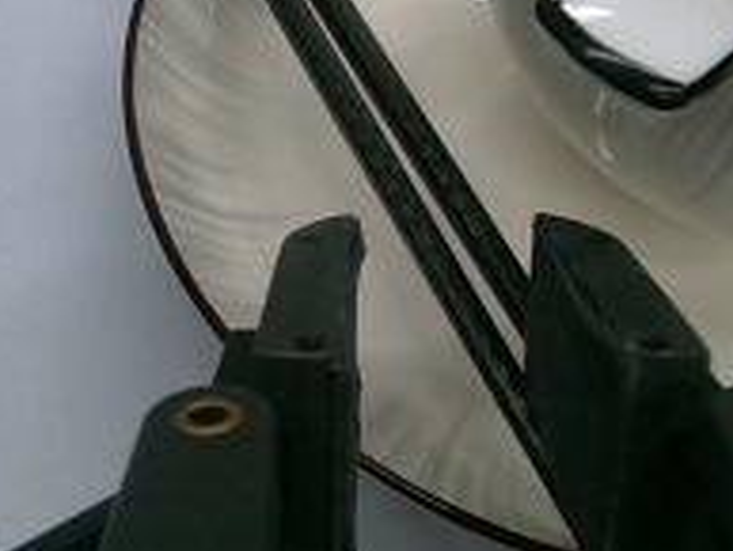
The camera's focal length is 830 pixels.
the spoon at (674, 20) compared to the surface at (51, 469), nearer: The spoon at (674, 20)
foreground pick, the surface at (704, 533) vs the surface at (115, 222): The surface at (704, 533)
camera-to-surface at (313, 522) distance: 74 mm
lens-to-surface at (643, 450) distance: 73 mm
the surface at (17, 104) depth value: 170 mm
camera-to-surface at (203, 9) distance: 155 mm
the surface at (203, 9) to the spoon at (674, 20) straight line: 104 mm
